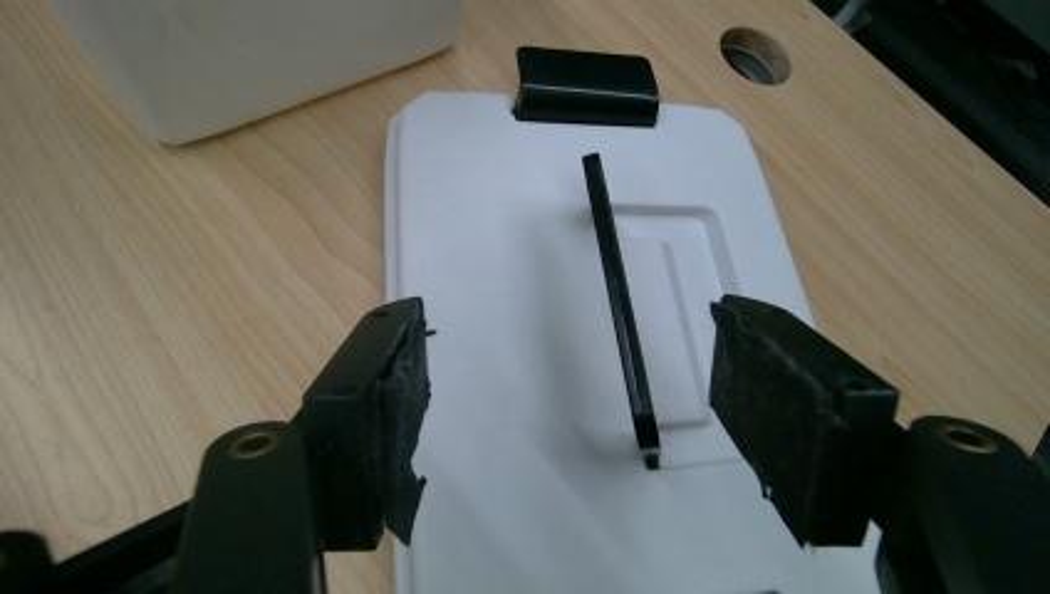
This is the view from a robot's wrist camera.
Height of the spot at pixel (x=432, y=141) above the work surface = 1.0 inches
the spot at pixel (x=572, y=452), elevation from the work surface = 1.1 inches
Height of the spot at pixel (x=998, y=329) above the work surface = 0.0 inches
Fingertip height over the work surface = 4.4 inches
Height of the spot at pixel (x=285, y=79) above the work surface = 0.9 inches
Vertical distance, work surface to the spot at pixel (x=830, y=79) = 0.0 inches
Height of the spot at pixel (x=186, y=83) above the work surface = 1.4 inches
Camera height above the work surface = 8.4 inches
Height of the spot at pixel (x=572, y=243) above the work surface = 1.1 inches
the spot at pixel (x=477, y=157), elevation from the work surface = 1.1 inches
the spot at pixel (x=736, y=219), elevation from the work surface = 1.0 inches
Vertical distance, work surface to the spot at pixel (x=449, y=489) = 1.0 inches
